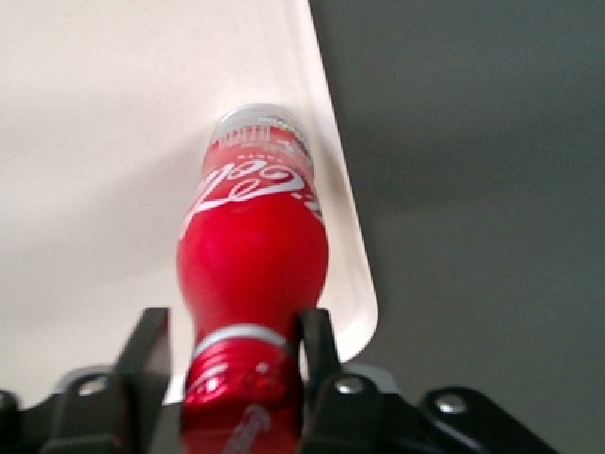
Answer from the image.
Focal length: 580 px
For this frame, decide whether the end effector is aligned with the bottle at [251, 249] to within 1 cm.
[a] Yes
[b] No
b

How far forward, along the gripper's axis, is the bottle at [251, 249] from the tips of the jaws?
0.6 cm

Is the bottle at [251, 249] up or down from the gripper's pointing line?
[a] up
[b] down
a

